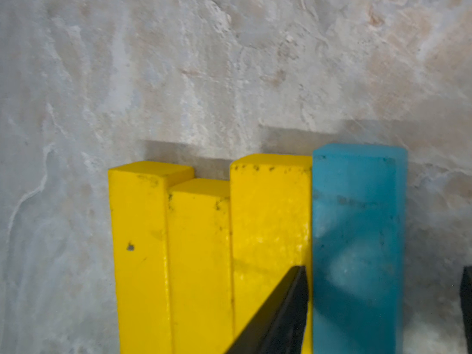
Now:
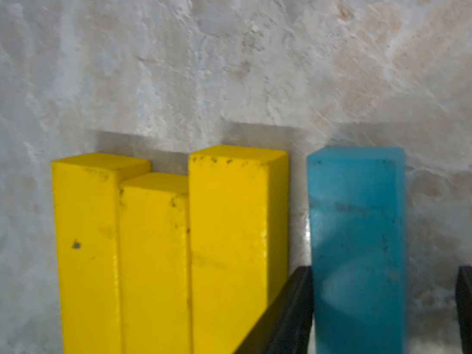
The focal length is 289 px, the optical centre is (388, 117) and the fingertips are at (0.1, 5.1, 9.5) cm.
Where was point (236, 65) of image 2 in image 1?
[272, 74]
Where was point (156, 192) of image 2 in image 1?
[202, 196]
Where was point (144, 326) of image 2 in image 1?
[192, 324]
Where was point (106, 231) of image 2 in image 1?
[157, 234]
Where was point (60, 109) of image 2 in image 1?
[113, 121]
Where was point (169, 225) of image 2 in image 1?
[214, 227]
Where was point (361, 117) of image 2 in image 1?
[394, 120]
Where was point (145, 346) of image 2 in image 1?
[193, 342]
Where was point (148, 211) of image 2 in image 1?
[194, 215]
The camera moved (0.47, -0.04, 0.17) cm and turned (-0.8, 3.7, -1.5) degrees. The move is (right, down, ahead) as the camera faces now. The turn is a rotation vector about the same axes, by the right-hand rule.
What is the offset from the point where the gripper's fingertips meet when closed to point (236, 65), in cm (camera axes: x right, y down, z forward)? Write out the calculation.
Same point in image 1: (272, 74)
Lens distortion: small
Without the rotation = (272, 74) rotated by (0.8, -3.7, 1.5) degrees = (251, 65)
Parallax in x = 251 - 236 = 15 px
Pixels from centre = 251 - 388 = -137 px
Depth = (focal length * move right - pixels from centre * move ahead) / parallax = (289 * 0.47 - (-137) * 0.17) / 15 = (135.83 - (-23.29)) / 15 = 159.12 / 15 = 10.6 cm
Right of the camera = (x - centre x) * depth / focal length = (236 - 388) * 10.6 / 289 = -5.6 cm
Down from the camera = (y - centre y) * depth / focal length = (65 - 117) * 10.6 / 289 = -1.9 cm
Offset = (right, down, depth) - fingertips = (-5.6, -1.9, 10.6) - (0.1, 5.1, 9.5) = (-5.7, -7.0, 1.1) cm
Between the fingers? no
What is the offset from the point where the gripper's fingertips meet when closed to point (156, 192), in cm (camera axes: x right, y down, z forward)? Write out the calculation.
Same point in image 1: (202, 196)
Lens distortion: small
Without the rotation = (202, 196) rotated by (0.8, -3.7, 1.5) degrees = (173, 190)
Parallax in x = 173 - 156 = 17 px
Pixels from centre = 173 - 388 = -215 px
Depth = (focal length * move right - pixels from centre * move ahead) / parallax = (289 * 0.47 - (-215) * 0.17) / 17 = (135.83 - (-36.55)) / 17 = 172.38 / 17 = 10.1 cm
Right of the camera = (x - centre x) * depth / focal length = (156 - 388) * 10.1 / 289 = -8.1 cm
Down from the camera = (y - centre y) * depth / focal length = (192 - 117) * 10.1 / 289 = 2.6 cm
Offset = (right, down, depth) - fingertips = (-8.1, 2.6, 10.1) - (0.1, 5.1, 9.5) = (-8.2, -2.5, 0.6) cm
Between the fingers? no
